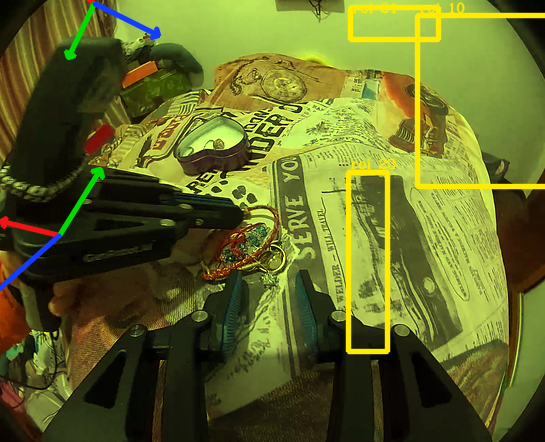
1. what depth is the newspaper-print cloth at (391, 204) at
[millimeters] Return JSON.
{"estimate_mm": 175}
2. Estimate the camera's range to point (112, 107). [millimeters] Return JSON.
{"estimate_mm": 1188}
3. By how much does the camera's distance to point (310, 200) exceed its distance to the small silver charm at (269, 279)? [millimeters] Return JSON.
{"estimate_mm": 48}
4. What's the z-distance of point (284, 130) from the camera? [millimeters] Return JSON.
{"estimate_mm": 289}
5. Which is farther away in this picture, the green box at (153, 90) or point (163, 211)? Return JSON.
{"estimate": "green box at (153, 90)"}
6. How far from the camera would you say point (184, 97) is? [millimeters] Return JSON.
{"estimate_mm": 916}
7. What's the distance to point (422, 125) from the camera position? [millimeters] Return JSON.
{"estimate_mm": 343}
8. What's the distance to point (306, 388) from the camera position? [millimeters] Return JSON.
{"estimate_mm": 73}
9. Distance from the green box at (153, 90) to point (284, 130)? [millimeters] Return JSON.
{"estimate_mm": 1463}
